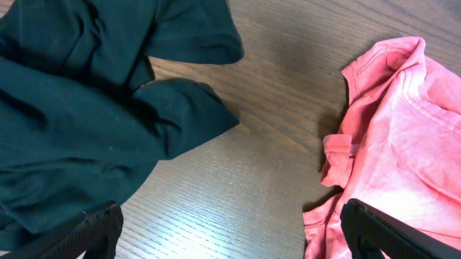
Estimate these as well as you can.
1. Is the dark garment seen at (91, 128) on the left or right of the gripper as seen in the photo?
Left.
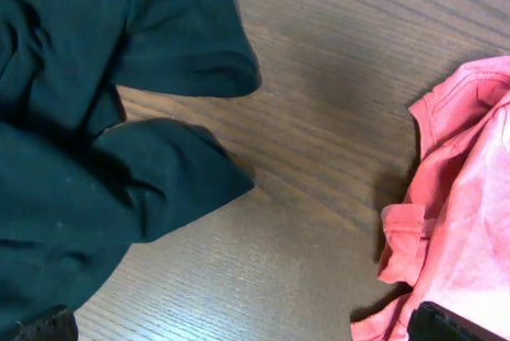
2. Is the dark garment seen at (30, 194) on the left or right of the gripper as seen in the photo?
Left.
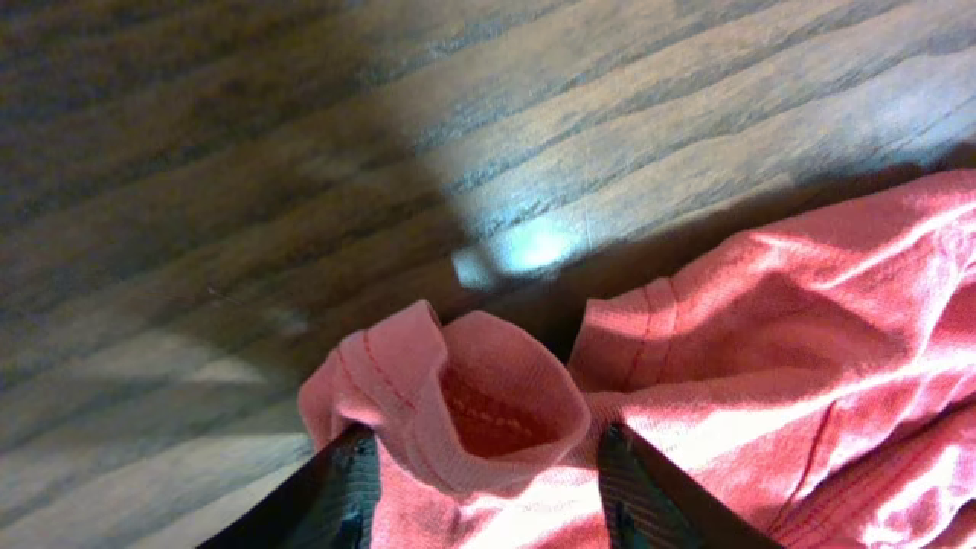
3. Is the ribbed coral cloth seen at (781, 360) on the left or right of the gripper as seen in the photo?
Right.
